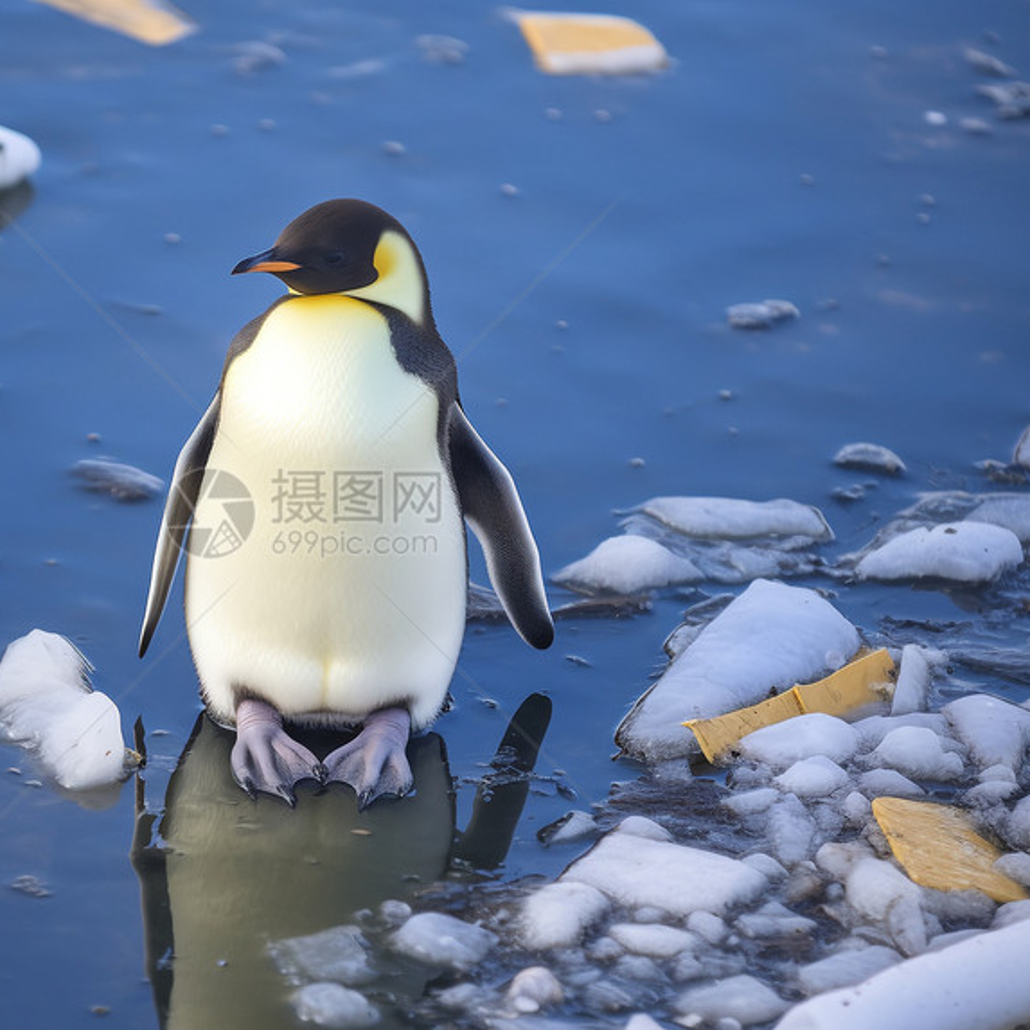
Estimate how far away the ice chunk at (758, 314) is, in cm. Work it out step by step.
Opposite edges: (726, 319), (798, 309)
Actual size ≈ 16.2 cm
Apparent size = √((798 - 726)² + (319 - 309)²) = 73 px
Focal length ≈ 3290 px
Distance = focal length × actual size / apparent size = 3290 × 16.2 / 73 = 730.1 cm
